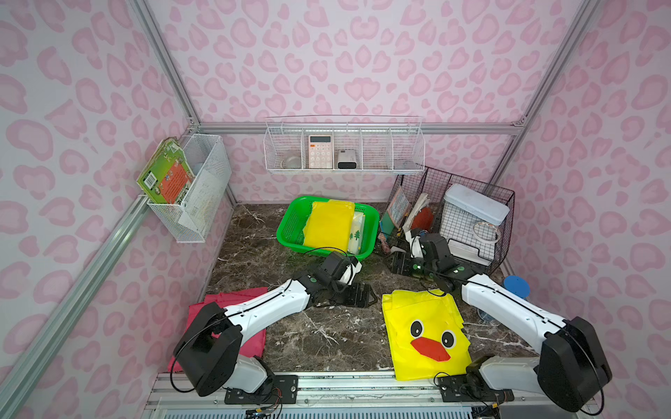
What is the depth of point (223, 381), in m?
0.458
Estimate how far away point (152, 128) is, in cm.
76.9
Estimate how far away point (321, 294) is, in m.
0.614
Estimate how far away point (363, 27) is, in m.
0.763
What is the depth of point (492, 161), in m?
1.110
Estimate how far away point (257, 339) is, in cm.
81.8
